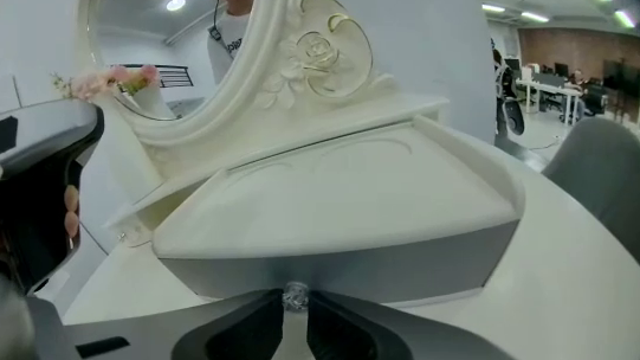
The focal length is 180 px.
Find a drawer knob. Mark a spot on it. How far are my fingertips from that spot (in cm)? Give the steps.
Where the fingertips would meet: at (289, 291), depth ≈ 10.7 cm
Drawer knob: at (296, 296), depth ≈ 8.7 cm
Forward = object depth − fingertip depth = 8.7 − 10.7 = -2.0 cm
Right of the fingertips ≈ 0.5 cm
Down from the fingertips ≈ -0.7 cm
Straight-line distance = √(forward² + right² + down²) = √((-2.0)² + 0.5² + (-0.7)²) = 2.2 cm
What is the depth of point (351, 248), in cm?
7.5
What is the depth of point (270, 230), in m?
0.098
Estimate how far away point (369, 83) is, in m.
0.246
